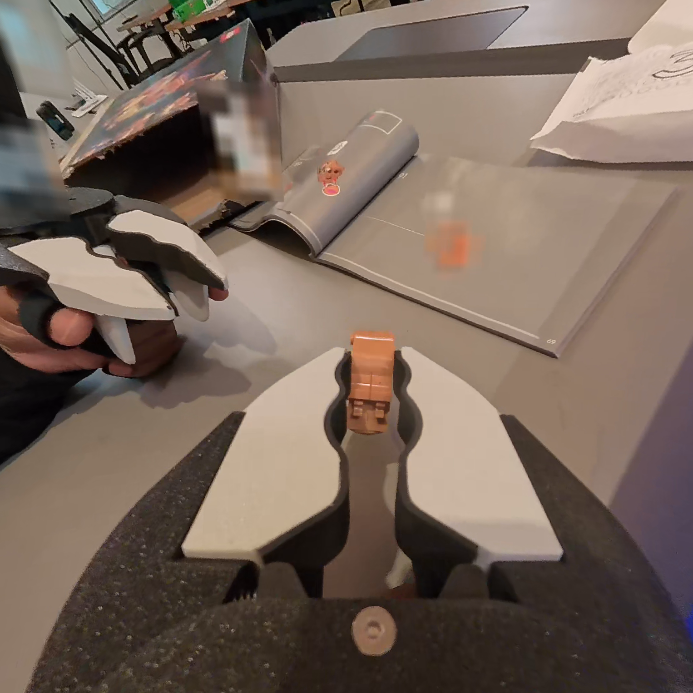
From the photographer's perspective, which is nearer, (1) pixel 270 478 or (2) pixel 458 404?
(1) pixel 270 478

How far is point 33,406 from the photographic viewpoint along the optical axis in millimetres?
297

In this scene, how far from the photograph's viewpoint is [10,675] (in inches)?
7.44

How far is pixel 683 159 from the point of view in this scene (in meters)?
0.20

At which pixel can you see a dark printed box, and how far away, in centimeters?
(150,117), 43.2 centimeters

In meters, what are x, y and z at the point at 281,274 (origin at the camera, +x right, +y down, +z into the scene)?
(-0.050, -0.056, 0.303)

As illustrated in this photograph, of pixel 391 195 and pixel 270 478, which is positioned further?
pixel 391 195

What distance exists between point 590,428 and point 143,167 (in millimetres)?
688

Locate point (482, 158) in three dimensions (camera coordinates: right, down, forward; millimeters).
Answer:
(104, -141, 283)

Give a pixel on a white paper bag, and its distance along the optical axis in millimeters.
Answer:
(668,108), 189 millimeters

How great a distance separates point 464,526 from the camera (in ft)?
0.21

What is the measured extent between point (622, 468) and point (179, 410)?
25.4 centimetres

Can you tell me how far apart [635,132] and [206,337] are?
304 millimetres

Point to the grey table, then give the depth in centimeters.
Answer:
(267, 367), 24.6 centimeters

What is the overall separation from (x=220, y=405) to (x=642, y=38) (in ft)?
1.34

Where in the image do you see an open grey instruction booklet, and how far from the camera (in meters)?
(503,249), 0.218 meters

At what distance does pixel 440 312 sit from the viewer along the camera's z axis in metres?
0.21

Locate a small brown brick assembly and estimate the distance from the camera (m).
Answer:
(369, 381), 0.136 m

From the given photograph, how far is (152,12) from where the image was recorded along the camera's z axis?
12.157 feet

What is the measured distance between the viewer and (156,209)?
0.24 meters

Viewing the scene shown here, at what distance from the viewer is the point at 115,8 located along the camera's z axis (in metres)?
4.85

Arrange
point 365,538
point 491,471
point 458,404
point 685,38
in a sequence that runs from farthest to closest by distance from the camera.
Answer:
point 685,38 → point 365,538 → point 458,404 → point 491,471
